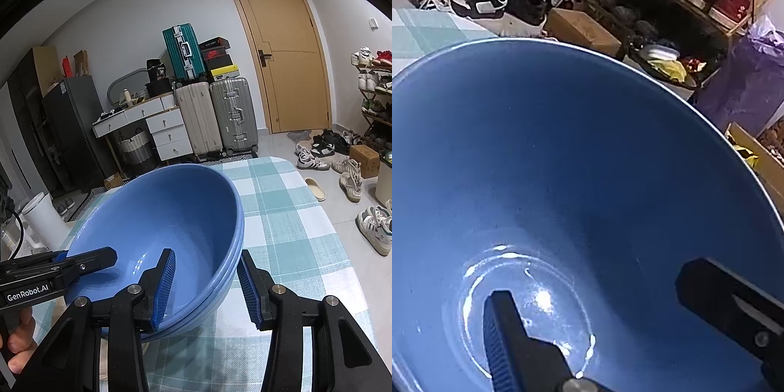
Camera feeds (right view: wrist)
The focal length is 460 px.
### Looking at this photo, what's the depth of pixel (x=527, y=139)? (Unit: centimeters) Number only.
21.2

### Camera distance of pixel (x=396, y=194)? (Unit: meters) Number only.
0.147

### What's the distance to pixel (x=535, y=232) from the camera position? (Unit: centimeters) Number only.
22.1

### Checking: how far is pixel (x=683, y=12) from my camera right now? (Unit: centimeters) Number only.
200.8

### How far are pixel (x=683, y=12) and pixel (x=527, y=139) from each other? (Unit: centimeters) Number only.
203.8

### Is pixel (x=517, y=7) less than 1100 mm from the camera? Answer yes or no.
no

